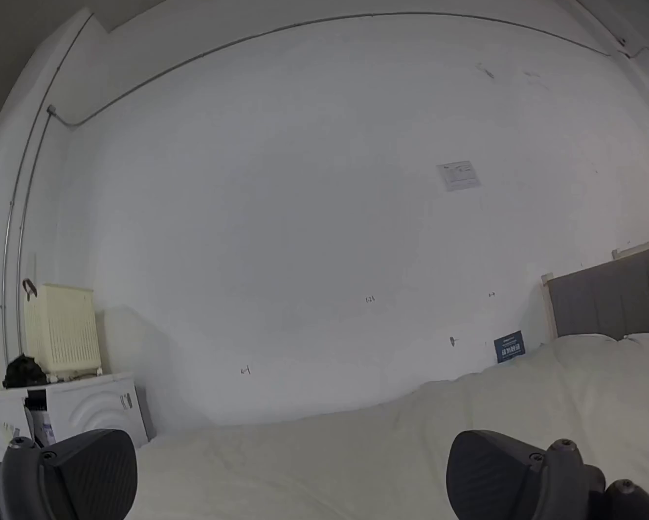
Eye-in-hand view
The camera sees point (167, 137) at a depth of 63 in.
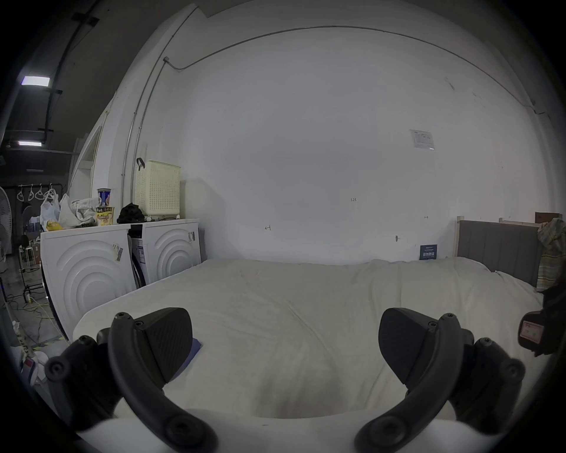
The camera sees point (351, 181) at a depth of 44 in.
